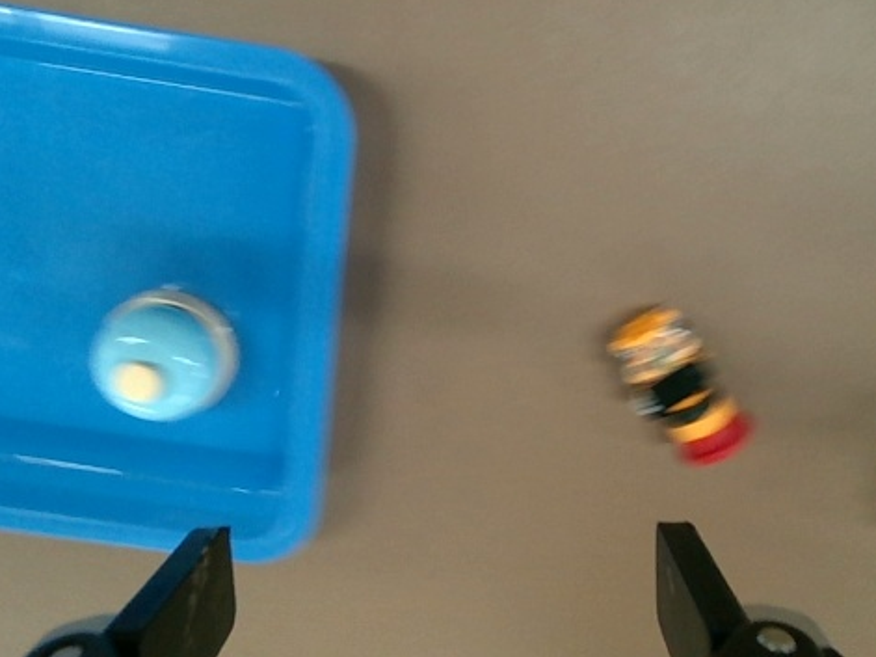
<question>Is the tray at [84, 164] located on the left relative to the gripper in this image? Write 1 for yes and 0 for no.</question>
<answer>1</answer>
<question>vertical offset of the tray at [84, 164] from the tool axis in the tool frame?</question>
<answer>9.1 cm up.</answer>
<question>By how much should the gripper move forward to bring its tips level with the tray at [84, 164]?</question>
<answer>19.7 cm forward.</answer>
